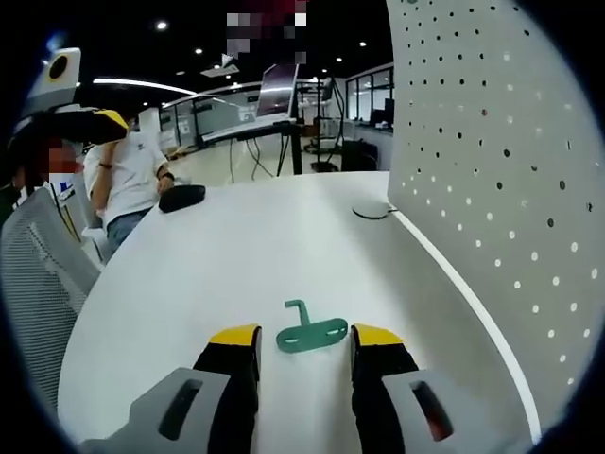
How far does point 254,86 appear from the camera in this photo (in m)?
4.586

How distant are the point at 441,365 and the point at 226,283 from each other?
185 mm

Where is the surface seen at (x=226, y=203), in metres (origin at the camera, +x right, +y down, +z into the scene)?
(-0.131, -0.050, 0.310)

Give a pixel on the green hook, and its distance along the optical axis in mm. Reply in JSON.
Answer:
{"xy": [311, 336], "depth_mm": 107}

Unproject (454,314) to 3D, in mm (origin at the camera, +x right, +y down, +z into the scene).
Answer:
(122, 66, 120)

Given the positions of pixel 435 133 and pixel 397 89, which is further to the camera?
pixel 397 89

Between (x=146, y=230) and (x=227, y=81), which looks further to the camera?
(x=227, y=81)

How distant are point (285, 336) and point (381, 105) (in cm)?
522.6

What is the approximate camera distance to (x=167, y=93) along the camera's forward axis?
146.70 inches

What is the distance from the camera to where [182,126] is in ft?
15.079

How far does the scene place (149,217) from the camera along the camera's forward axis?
0.291m

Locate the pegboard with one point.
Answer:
[492, 170]

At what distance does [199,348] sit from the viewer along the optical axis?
0.361 feet

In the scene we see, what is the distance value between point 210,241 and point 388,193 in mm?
248

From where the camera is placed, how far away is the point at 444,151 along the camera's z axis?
142 millimetres

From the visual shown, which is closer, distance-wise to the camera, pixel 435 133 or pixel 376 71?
pixel 435 133

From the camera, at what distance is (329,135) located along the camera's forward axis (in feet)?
13.948

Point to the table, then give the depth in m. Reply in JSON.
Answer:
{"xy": [235, 255], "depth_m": 0.197}

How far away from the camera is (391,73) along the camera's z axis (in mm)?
3084

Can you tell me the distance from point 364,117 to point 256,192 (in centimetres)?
542.0
